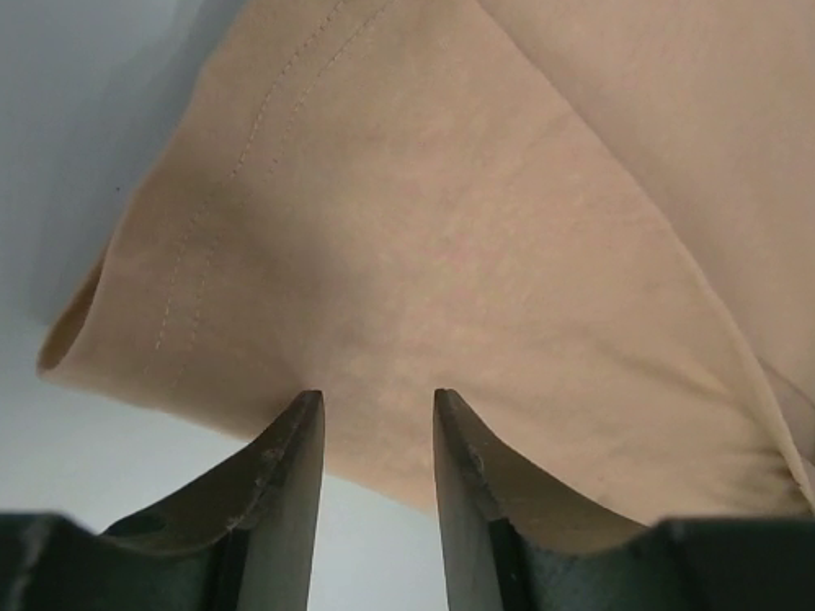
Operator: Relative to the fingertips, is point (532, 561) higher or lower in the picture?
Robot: Point (532, 561) is lower in the picture.
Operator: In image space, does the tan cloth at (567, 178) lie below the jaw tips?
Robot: No.
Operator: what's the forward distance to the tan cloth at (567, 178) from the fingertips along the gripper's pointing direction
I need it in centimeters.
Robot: 7.2 centimeters.
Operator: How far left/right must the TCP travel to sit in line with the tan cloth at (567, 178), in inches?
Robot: 2.2 inches to the right, more or less.
